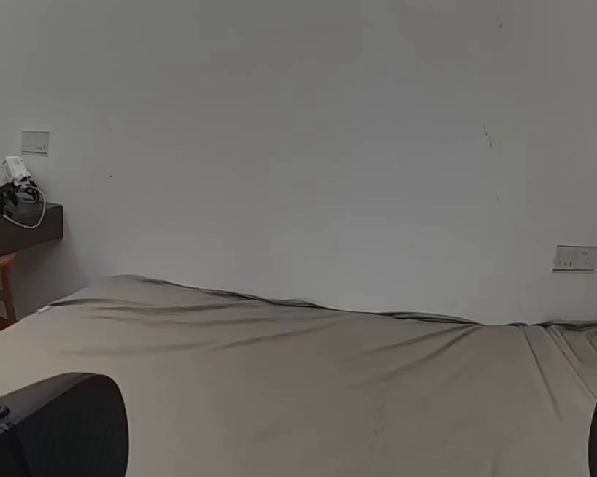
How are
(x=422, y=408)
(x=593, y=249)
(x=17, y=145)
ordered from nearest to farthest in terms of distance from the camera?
(x=422, y=408) < (x=593, y=249) < (x=17, y=145)

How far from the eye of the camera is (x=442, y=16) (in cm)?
118.0

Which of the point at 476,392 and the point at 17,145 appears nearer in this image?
the point at 476,392

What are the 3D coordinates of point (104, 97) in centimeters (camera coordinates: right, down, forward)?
(-76.6, -51.5, 144.8)

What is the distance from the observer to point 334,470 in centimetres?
68.4

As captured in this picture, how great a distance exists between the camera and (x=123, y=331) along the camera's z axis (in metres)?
1.134

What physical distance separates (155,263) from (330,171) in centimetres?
75.2

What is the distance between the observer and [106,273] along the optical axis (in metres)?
1.604

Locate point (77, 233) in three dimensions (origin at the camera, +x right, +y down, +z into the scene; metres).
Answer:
(-0.919, 0.002, 1.593)

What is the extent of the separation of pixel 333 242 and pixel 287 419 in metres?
0.698

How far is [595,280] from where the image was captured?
4.158 ft

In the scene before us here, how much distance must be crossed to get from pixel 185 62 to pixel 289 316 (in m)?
0.952

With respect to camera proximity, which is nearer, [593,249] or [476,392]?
[476,392]

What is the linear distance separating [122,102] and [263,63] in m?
0.568

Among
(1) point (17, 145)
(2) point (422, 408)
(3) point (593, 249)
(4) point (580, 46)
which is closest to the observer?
(2) point (422, 408)

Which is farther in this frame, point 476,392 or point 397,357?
point 397,357

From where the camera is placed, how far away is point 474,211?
51.22 inches

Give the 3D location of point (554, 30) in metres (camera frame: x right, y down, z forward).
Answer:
(0.871, -0.705, 1.114)

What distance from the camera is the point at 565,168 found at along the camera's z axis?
3.970ft

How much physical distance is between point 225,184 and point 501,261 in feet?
3.268

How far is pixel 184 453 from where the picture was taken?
2.303ft

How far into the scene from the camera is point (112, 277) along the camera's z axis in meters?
1.532

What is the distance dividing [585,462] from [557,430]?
12.1 cm
